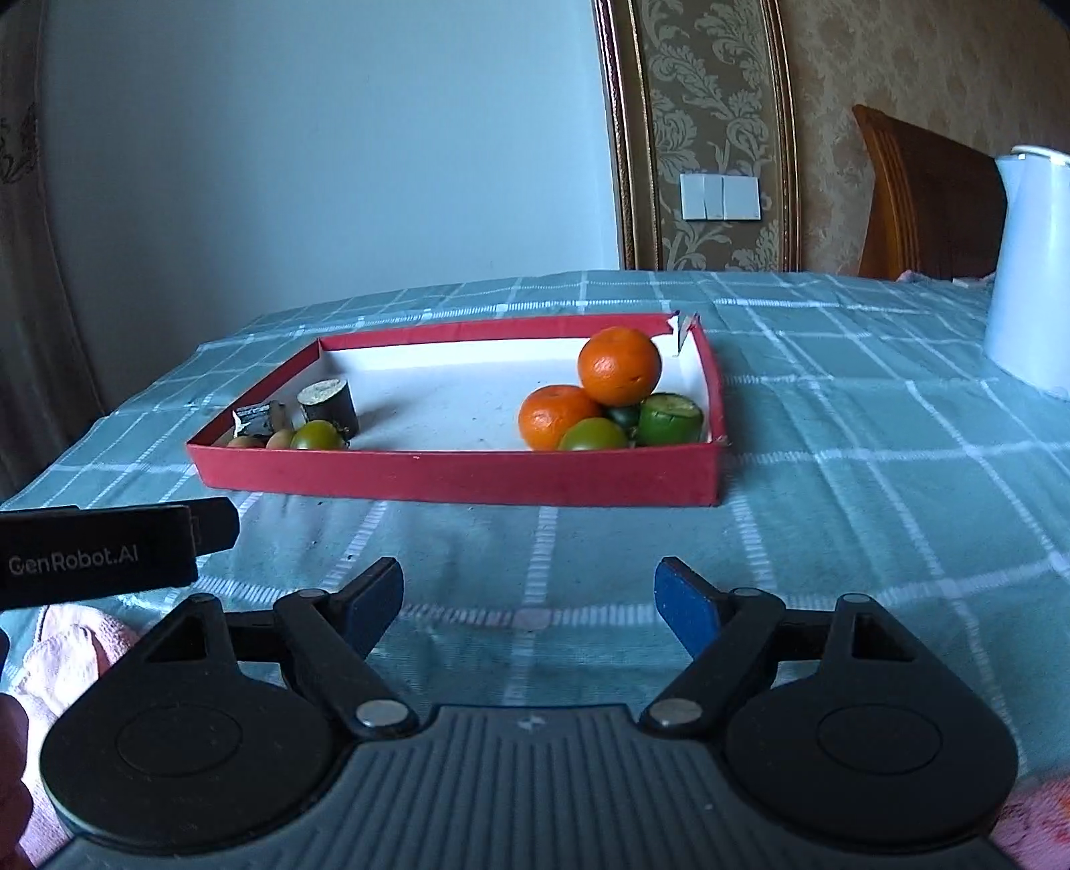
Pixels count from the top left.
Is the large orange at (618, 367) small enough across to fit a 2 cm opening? no
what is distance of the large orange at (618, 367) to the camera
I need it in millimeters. Approximately 247 mm.
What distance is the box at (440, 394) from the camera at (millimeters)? It's roughly 364 mm from the lens.
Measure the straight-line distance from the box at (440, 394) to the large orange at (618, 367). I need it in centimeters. Straight line: 16.1 cm.
